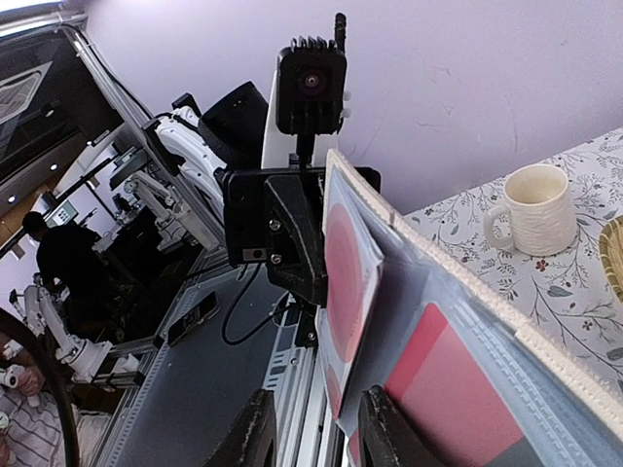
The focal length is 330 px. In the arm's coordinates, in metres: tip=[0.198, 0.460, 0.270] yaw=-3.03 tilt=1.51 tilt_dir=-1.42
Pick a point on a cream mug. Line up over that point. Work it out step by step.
Cream mug: at (539, 208)
Where the gripper would land: below the image
Error right in the image ~ 0.205 m
Error up in the image ~ 0.240 m
Image right, in the arm's axes = (cos(yaw), sin(yaw)) = (cos(-3.03), sin(-3.03)) = (-0.994, -0.111)
Image up, in the arm's axes = (-sin(yaw), cos(yaw)) = (0.111, -0.994)
Move = error right * image right + error up * image up = 0.205 * (-0.994, -0.111) + 0.240 * (0.111, -0.994) = (-0.177, -0.261) m
New position = tip + move = (0.198, 0.460) + (-0.177, -0.261) = (0.021, 0.199) m
Length of the move = sqrt((-0.177)**2 + (-0.261)**2) = 0.315 m
Lined up to begin with (within 0.02 m)? 0.315 >= 0.02, so no
